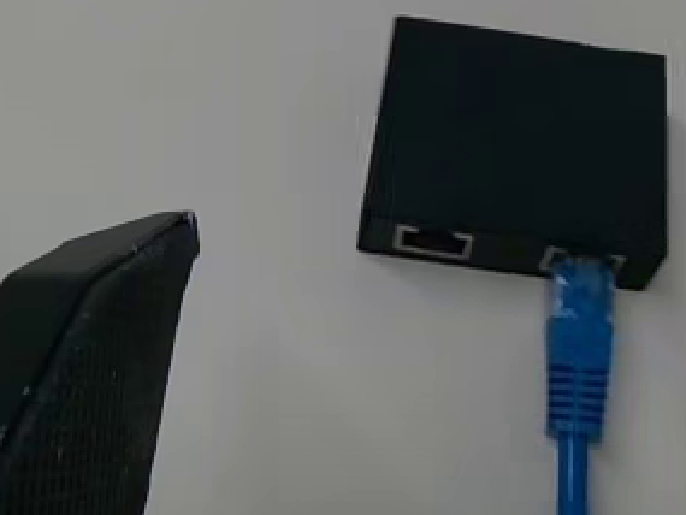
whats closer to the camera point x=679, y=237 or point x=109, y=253 Point x=109, y=253, by the look of it.
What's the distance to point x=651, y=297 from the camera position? I'd say 18.0 centimeters.
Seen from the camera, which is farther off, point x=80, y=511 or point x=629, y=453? That's point x=629, y=453.
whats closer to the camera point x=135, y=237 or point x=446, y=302 Point x=135, y=237.
